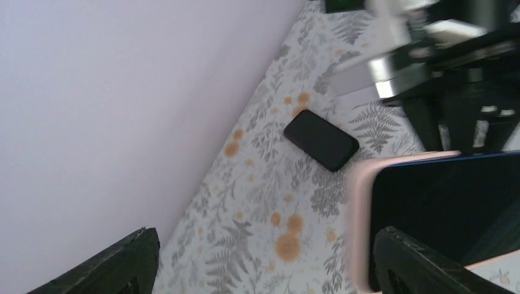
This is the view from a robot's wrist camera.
Input: Compute the lateral displacement of the phone at x=331, y=146 from the center of the fingertips.
(a) right 12.4 centimetres
(b) left 12.4 centimetres
Output: (a) right 12.4 centimetres
Input: if the hand moves 20 centimetres straight ahead, does it still fall short of the phone at x=331, y=146
(a) Yes
(b) No
Output: (a) Yes
